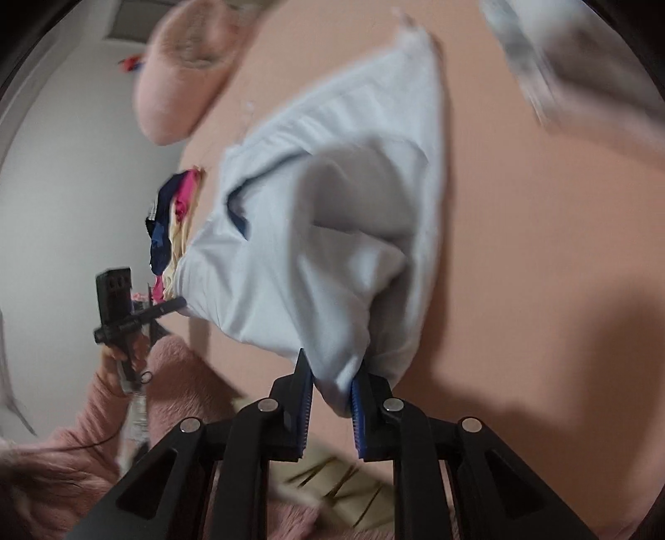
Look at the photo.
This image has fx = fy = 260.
depth of point (320, 430)
Tell me briefly.
The range from the camera to point (320, 430) is 17.3 cm.
how far away is point (394, 114) from the camera in this shot
Tell me briefly.
The z-distance from the camera to point (394, 114) is 14.2 cm.
Depth reading at point (225, 96)? Tell me briefly.
Looking through the camera, point (225, 96) is about 57.8 cm away.
How much distance separates the camera from point (363, 261)? Tell me briefly.
The scene depth at point (363, 261) is 11.1 cm.
Out of point (162, 165) and point (506, 298), which is closer in? Answer in a sentence.
Of point (162, 165) and point (506, 298), the lower depth value goes to point (506, 298).
camera to point (141, 272) distance pls
Tell me briefly.
Point (141, 272) is at a depth of 154.3 cm.
